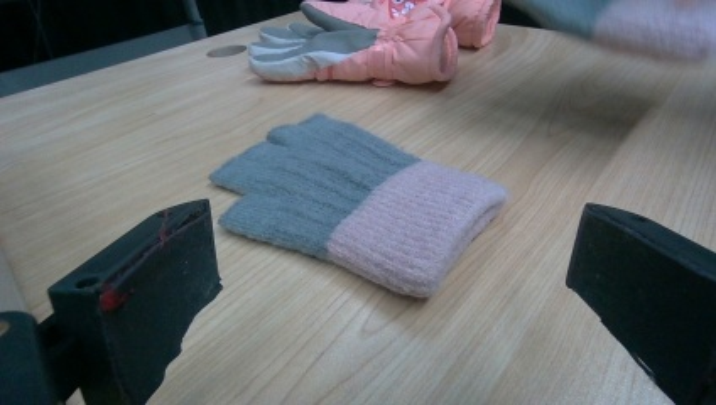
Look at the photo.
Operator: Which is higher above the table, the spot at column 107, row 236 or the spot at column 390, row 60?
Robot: It's the spot at column 390, row 60.
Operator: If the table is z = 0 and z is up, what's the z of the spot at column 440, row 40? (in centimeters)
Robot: Its height is 4.0 cm.
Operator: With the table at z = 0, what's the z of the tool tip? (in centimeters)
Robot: I'd estimate 5.0 cm.
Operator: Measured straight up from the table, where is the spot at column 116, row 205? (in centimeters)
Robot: It's 0.0 cm up.
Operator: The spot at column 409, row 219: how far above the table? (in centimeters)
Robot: It's 1.8 cm up.
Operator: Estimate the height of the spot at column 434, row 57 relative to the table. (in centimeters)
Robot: Its height is 3.1 cm.
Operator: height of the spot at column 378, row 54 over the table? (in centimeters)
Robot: Its height is 3.0 cm.
